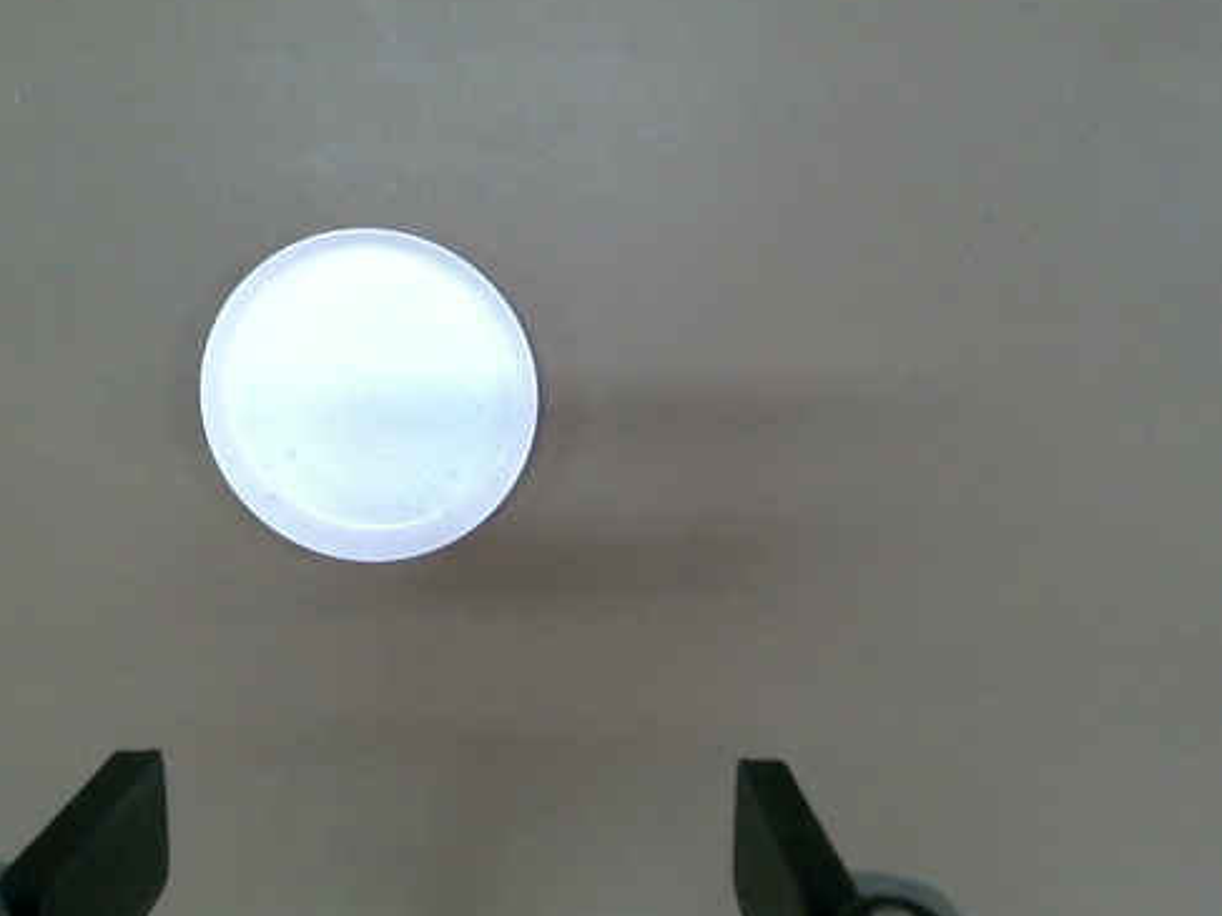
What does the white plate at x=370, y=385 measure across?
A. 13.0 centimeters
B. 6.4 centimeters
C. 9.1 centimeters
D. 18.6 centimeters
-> D.
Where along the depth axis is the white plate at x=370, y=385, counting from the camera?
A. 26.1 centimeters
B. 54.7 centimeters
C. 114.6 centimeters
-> B.
